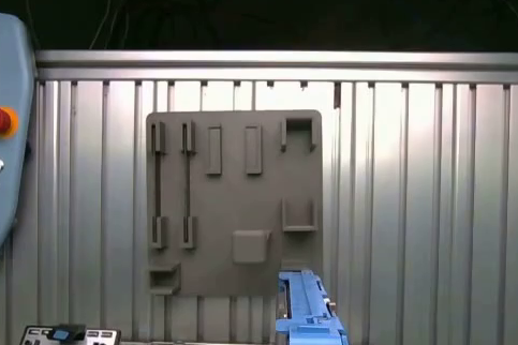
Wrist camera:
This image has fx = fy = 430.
Query: how wide would u say the grey holder at pixel (x=236, y=193) is
Use a full sentence.
Result: In reality, the grey holder at pixel (x=236, y=193) is 20.1 cm wide.
Query: In this picture, how far from the camera is the grey holder at pixel (x=236, y=193)? Use a full sentence.
Result: Relative to the camera, the grey holder at pixel (x=236, y=193) sits at a depth of 49.7 cm.
